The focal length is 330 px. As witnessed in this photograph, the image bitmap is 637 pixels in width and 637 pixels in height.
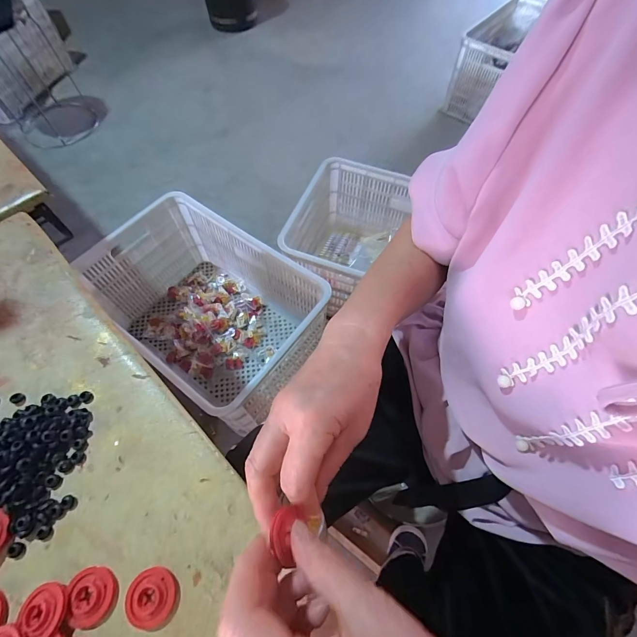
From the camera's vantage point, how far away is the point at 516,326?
254mm

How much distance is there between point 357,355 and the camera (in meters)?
0.25

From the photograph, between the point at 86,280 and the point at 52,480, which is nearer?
the point at 52,480

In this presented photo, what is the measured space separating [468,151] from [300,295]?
0.79m

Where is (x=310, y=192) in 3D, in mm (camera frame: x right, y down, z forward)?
(-26, -413, 1092)

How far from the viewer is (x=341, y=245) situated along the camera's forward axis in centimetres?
128.9

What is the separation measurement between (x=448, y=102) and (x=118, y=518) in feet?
7.29

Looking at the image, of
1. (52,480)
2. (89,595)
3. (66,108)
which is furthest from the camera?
(66,108)

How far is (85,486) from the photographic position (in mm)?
263

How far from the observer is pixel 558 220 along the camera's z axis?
214 mm

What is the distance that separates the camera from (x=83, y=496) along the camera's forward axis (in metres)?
0.26

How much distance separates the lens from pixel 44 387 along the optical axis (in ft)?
0.98

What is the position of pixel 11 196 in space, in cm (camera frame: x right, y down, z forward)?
(-37.1, -14.7, 40.4)

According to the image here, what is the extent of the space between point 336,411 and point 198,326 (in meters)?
0.96

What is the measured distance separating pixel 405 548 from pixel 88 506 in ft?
1.94

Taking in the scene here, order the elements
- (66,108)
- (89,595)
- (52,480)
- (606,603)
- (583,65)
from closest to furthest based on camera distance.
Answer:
1. (583,65)
2. (89,595)
3. (52,480)
4. (606,603)
5. (66,108)

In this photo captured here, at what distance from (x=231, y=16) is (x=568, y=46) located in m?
2.61

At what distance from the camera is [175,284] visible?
47.66 inches

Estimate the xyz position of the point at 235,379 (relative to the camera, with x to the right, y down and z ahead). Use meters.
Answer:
(-0.262, 0.193, 1.059)

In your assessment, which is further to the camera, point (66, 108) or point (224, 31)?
point (224, 31)

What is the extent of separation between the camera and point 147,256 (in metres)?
1.05

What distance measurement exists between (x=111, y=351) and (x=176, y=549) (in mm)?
181

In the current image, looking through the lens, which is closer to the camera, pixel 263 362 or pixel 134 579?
pixel 134 579
